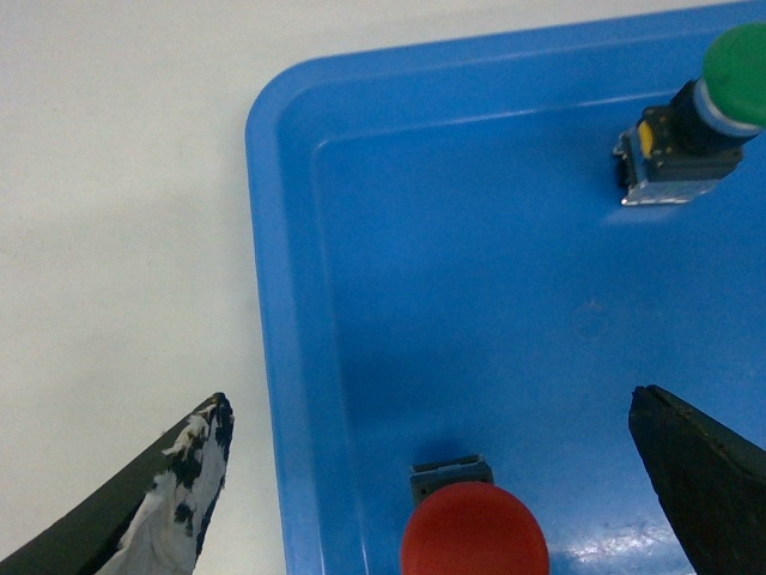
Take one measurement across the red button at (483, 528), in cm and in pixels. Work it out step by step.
Physical size: about 3.5 cm
Edges: (407, 528), (540, 528)
Size in the image = 540 - 407 = 133 px
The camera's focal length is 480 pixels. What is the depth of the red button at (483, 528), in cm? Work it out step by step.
Depth = focal length * physical size / size in the image = 480 * 3.5 / 133 = 12.6 cm
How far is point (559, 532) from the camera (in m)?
0.195
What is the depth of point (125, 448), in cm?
20.9
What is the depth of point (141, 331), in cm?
22.0
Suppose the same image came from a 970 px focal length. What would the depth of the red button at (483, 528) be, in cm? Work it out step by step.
Depth = focal length * physical size / size in the image = 970 * 3.5 / 133 = 25.5 cm
